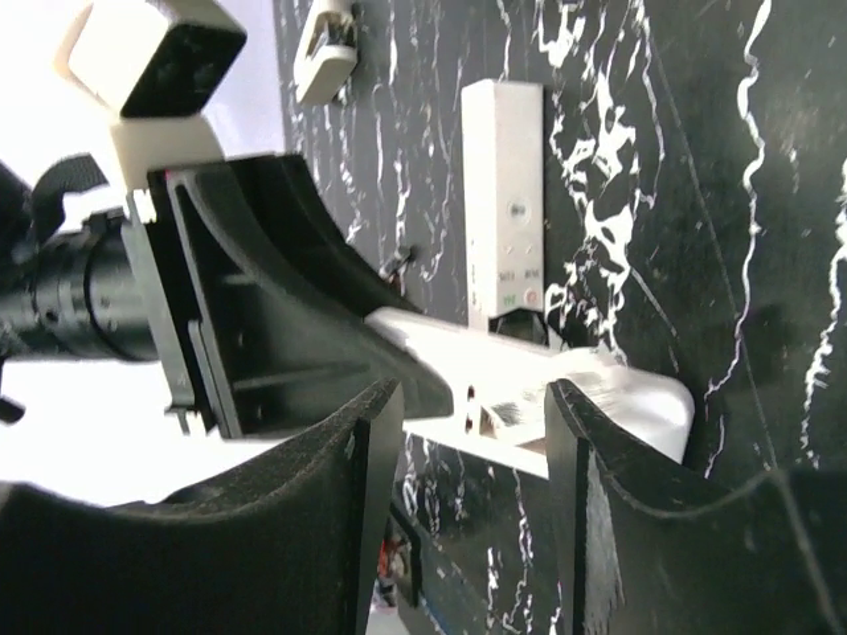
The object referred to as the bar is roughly 9.9 centimeters long.
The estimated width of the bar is 3.5 centimeters.
